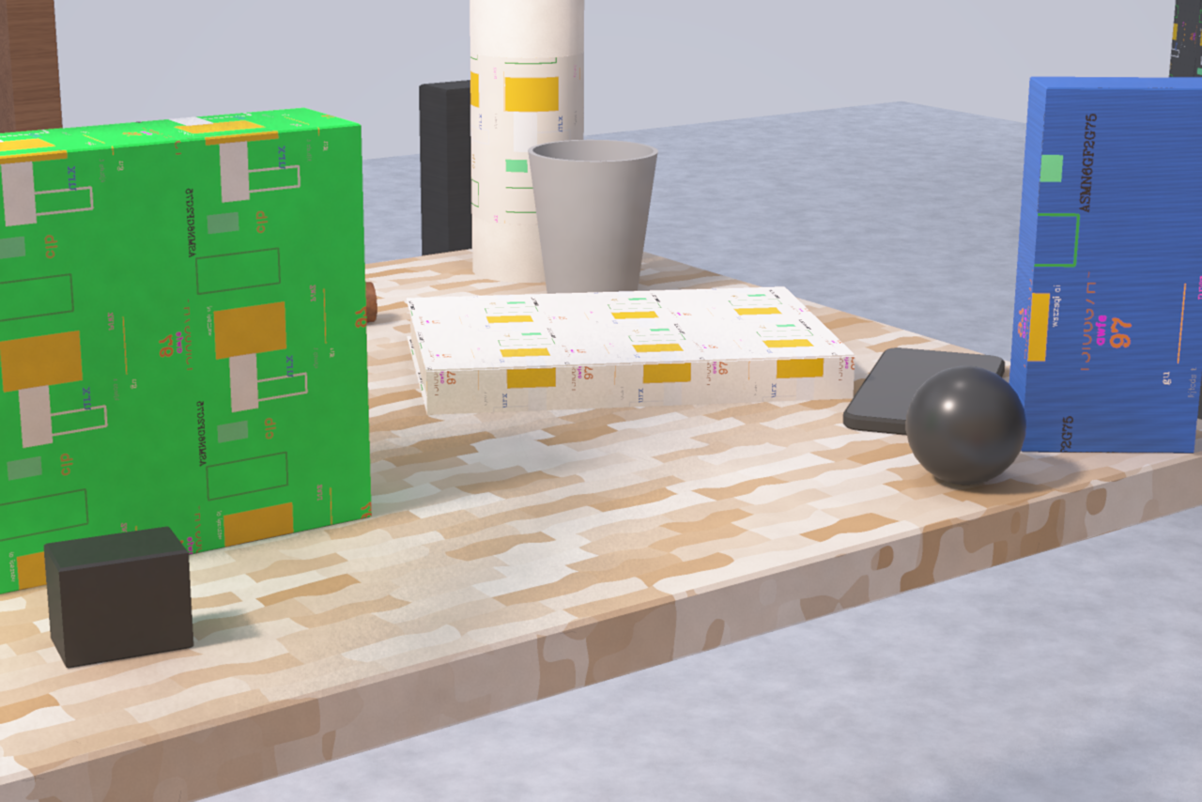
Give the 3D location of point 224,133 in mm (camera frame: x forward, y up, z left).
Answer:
(849, 111, 156)

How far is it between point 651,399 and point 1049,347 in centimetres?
21.5

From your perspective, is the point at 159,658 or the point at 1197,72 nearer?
the point at 159,658

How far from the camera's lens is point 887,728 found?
2426mm

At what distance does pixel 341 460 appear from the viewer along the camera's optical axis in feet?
3.00

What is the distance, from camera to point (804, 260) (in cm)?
482.9

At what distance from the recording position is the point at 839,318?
1.28 m

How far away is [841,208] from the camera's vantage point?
5.43m

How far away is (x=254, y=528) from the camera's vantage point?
897 mm

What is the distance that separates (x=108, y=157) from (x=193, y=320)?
7.9cm

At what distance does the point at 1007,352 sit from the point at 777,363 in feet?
9.95

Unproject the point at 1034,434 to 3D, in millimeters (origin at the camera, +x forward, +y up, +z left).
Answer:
(1025, -17, -217)

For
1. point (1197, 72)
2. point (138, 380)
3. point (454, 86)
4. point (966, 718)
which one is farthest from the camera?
point (1197, 72)

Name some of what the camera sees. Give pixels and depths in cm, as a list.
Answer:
- block (118, 596): 76.9 cm
- book (623, 350): 111.5 cm

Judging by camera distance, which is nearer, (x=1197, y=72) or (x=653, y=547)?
(x=653, y=547)

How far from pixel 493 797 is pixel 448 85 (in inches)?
55.14

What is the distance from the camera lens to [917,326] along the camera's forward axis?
13.926 feet

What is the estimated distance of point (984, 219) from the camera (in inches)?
209.04
